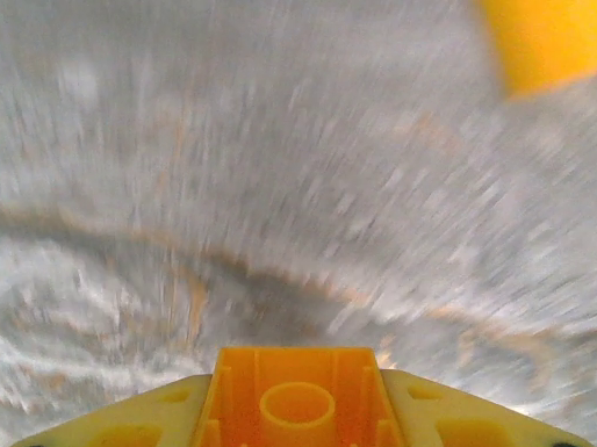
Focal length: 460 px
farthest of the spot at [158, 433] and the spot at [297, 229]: The spot at [297, 229]
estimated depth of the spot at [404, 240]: 12.9 cm
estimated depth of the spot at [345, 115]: 12.2 cm
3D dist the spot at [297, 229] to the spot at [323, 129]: 2.8 cm
